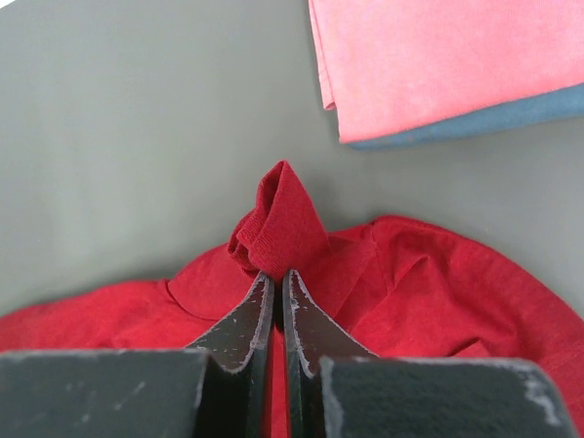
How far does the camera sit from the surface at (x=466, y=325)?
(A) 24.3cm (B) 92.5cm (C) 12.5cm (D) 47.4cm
A

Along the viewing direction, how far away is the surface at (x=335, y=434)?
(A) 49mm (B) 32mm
B

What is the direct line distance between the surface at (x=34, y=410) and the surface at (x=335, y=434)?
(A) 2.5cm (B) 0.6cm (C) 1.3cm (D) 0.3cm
A

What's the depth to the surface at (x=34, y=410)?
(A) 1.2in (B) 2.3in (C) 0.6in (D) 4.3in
A

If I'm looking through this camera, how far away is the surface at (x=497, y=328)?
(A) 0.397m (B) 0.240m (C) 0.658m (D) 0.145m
B

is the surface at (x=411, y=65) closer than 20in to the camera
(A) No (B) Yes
B

